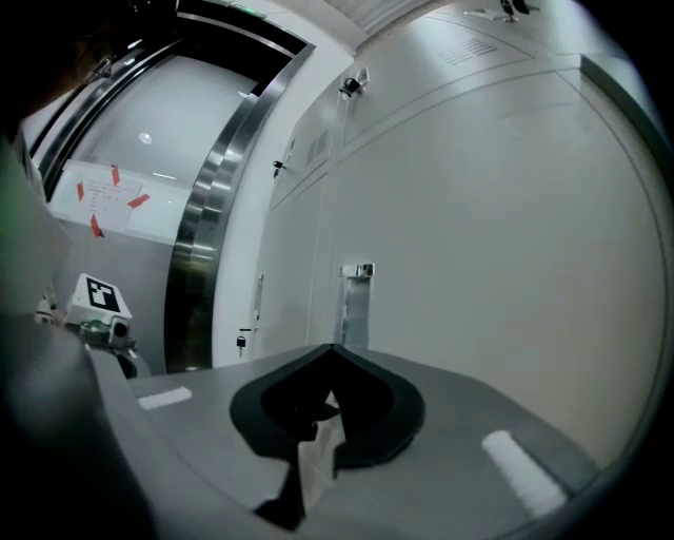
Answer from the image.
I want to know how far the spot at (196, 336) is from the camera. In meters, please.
0.309
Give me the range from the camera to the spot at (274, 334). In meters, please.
0.259
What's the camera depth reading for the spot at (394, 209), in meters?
0.125
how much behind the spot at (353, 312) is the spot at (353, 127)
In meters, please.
0.055
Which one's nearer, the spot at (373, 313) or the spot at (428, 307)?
spot at (428, 307)
